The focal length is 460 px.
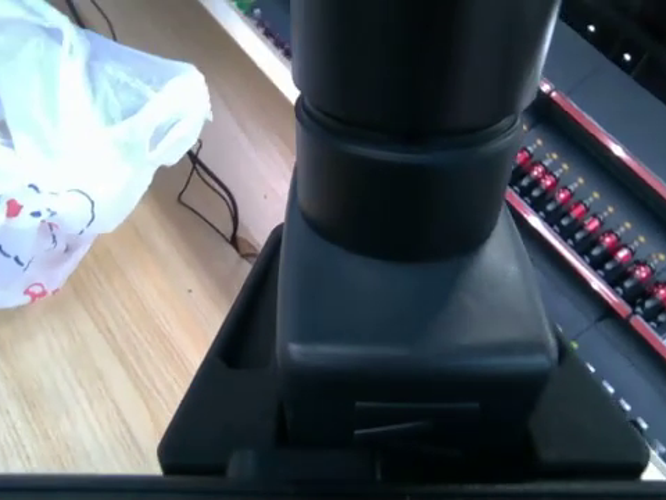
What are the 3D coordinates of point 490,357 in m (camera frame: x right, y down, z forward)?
(0.021, 0.015, 0.060)

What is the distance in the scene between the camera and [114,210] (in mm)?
279

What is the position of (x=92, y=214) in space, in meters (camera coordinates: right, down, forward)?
(-0.137, -0.020, 0.259)

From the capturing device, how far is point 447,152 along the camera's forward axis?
0.203 feet

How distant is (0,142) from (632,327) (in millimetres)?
1888

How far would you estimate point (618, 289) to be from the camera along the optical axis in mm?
1558

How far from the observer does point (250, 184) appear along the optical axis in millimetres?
568

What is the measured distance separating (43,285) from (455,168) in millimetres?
248

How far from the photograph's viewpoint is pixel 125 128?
343 millimetres

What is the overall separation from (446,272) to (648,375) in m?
1.941

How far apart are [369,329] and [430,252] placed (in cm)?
1.7

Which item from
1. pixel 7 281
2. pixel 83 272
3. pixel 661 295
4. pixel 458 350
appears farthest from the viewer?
pixel 661 295

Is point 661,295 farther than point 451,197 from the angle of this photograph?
Yes

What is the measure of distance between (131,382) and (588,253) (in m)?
1.681

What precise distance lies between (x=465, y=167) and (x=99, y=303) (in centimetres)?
29.5

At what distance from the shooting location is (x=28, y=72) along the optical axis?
0.343m

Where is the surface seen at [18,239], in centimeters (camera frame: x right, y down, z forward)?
(-15.1, -0.5, 21.9)

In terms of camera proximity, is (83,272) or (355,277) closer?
(355,277)

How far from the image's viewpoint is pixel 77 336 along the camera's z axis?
266 mm

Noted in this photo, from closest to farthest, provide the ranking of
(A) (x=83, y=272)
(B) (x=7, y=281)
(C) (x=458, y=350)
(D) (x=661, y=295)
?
(C) (x=458, y=350) → (B) (x=7, y=281) → (A) (x=83, y=272) → (D) (x=661, y=295)

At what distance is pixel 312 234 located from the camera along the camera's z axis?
0.076m

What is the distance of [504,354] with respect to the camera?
2.38 inches

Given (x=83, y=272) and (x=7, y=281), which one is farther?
(x=83, y=272)
